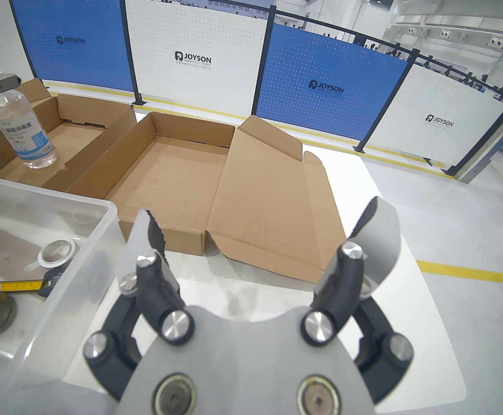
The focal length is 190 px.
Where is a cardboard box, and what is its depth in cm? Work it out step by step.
Position in the image: (264, 202)
Edges: (99, 158), (337, 211)
Span in the image = √((337 − 99)² + (211 − 158)²) = 244 px
Physical span ≈ 48.3 cm
Distance = focal length × physical span ÷ span in the image = 190 × 48.3 ÷ 244 = 37.6 cm
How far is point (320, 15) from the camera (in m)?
2.213
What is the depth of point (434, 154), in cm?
236.3
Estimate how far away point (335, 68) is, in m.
1.908
